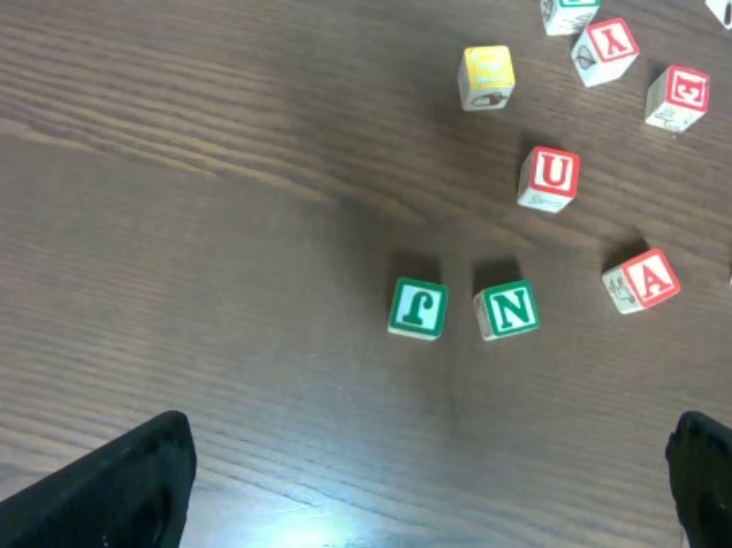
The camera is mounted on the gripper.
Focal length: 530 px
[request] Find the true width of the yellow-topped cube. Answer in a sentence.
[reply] For the yellow-topped cube, the width is 3.7 cm.
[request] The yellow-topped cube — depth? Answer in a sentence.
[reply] The scene depth at the yellow-topped cube is 34.7 cm.
